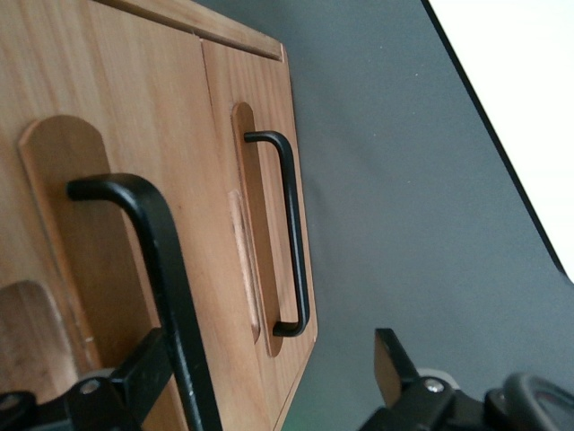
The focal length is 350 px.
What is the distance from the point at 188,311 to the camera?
12.4 centimetres

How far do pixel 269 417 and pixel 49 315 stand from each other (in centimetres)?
23.0

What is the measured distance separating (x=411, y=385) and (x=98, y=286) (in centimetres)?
11.1

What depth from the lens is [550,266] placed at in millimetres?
334

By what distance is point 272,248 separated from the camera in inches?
11.71

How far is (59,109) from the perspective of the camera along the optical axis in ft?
0.39

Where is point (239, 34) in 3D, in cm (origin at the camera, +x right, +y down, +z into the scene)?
(-3.8, -13.6, 25.7)

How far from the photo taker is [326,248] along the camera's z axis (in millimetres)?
408

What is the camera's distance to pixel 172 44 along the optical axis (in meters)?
0.18

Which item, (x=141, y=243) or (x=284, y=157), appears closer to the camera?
(x=141, y=243)

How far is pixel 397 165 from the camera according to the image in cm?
35.3

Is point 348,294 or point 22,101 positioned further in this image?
point 348,294

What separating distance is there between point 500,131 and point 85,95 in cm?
32.5

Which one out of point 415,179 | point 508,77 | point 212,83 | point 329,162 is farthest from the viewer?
point 329,162

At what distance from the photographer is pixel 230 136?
23.8 centimetres

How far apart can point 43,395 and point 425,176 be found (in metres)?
0.33

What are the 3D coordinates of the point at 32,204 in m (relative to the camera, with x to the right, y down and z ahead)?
(-0.081, -0.004, 0.107)

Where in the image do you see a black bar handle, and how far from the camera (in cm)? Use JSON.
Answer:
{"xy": [170, 268], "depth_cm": 11.6}
